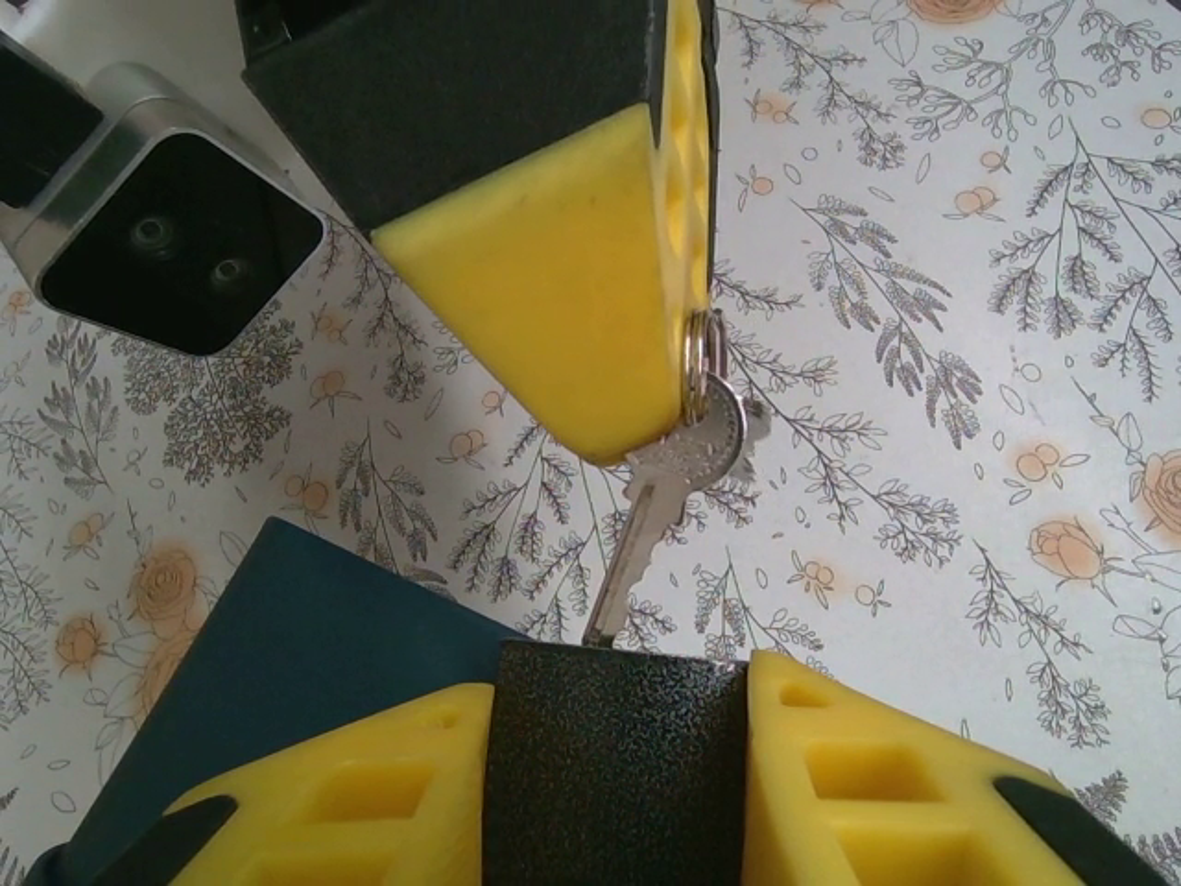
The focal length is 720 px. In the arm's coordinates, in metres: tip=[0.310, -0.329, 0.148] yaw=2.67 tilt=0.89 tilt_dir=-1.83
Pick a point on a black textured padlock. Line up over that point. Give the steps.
Black textured padlock: pixel (619, 765)
Going straight down, the gripper lands at: (610, 707)
Gap right in the image ≈ 0.003 m
Gap up in the image ≈ -0.006 m
Image right, in the arm's axes = (cos(yaw), sin(yaw)) = (cos(2.67), sin(2.67)) = (-0.891, 0.454)
Image up, in the arm's axes = (-sin(yaw), cos(yaw)) = (-0.454, -0.891)
Move = gap right × image right + gap up × image up = 0.003 × (-0.891, 0.454) + (-0.006) × (-0.454, -0.891) = (0.000, 0.007) m
New position = tip + move = (0.310, -0.329) + (0.000, 0.007) = (0.310, -0.322) m
Distance to move = √(0.000² + 0.007²) = 0.007 m
Lined up to begin with (within 0.02 m)? 0.007 < 0.02, so yes
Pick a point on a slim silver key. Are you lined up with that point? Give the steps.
Slim silver key: pixel (646, 526)
Going straight down, the gripper lands at: (610, 707)
Gap right in the image ≈ 0.006 m
Gap up in the image ≈ 0.023 m
Image right, in the arm's axes = (cos(yaw), sin(yaw)) = (cos(2.67), sin(2.67)) = (-0.891, 0.454)
Image up, in the arm's axes = (-sin(yaw), cos(yaw)) = (-0.454, -0.891)
Move = gap right × image right + gap up × image up = 0.006 × (-0.891, 0.454) + 0.023 × (-0.454, -0.891) = (-0.016, -0.018) m
New position = tip + move = (0.310, -0.329) + (-0.016, -0.018) = (0.294, -0.347) m
Distance to move = √((-0.016)² + (-0.018)²) = 0.024 m
Lined up (within 0.02 m)? 0.024 ≥ 0.02, so no
